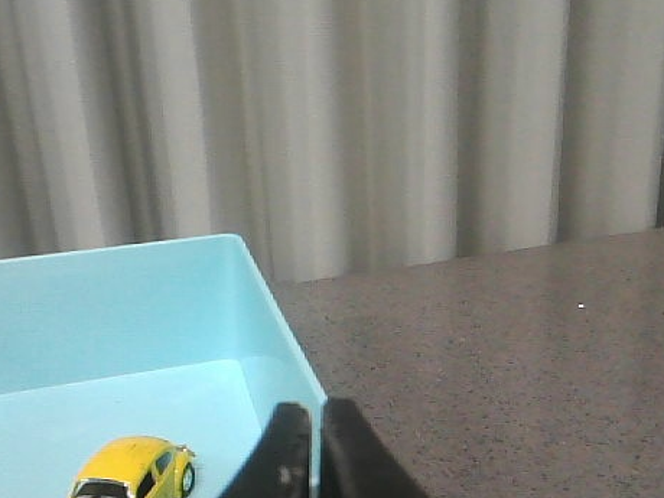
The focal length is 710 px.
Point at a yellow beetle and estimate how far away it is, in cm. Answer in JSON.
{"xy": [137, 472], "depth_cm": 35.4}
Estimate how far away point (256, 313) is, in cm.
43.7
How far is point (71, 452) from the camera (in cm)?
44.4
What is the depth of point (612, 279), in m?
0.709
